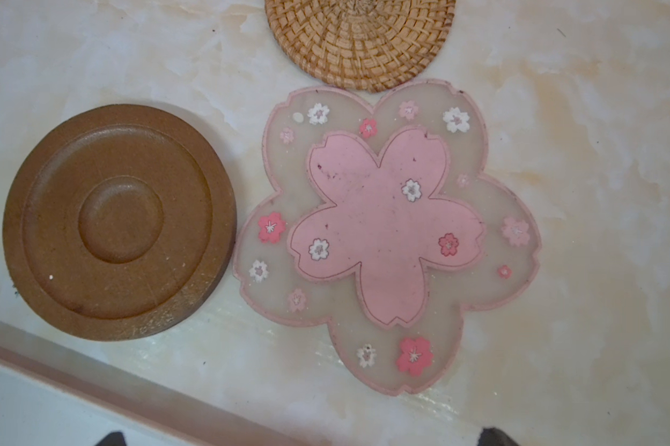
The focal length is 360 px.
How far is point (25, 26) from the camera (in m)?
0.200
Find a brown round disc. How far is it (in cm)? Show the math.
Pixel: (120, 207)
Edge pixels: (119, 105), (119, 339)
Span in the image = 339 - 105 = 234 px
Physical span: about 10.9 cm
Depth = focal length * physical span / span in the image = 360 * 10.9 / 234 = 16.8 cm
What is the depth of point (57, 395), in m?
0.167
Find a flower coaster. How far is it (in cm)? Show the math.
Pixel: (389, 240)
Edge pixels: (263, 137), (508, 300)
Span in the image = sqrt((508 - 263)^2 + (300 - 137)^2) = 294 px
Physical span: about 14.9 cm
Depth = focal length * physical span / span in the image = 360 * 14.9 / 294 = 18.2 cm
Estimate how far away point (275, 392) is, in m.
0.172
